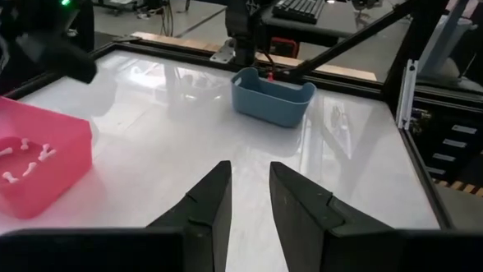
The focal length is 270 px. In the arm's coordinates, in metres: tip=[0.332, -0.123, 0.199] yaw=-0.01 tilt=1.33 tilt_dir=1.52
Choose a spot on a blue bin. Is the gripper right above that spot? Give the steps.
Blue bin: pixel (273, 98)
Spot straight below the gripper: below the image
Gap right in the image ≈ 0.088 m
Gap up in the image ≈ 0.334 m
Image right, in the arm's axes = (cos(yaw), sin(yaw)) = (cos(-0.01), sin(-0.01)) = (1.000, -0.010)
Image up, in the arm's axes = (-sin(yaw), cos(yaw)) = (0.010, 1.000)
Move = gap right · image right + gap up · image up = 0.088 · (1.000, -0.010) + 0.334 · (0.010, 1.000) = (0.091, 0.333) m
Target = tip + move = (0.332, -0.123) + (0.091, 0.333) = (0.423, 0.210) m
Distance to move = √(0.091² + 0.333²) = 0.345 m
Lined up (within 0.02 m)? 0.345 ≥ 0.02, so no
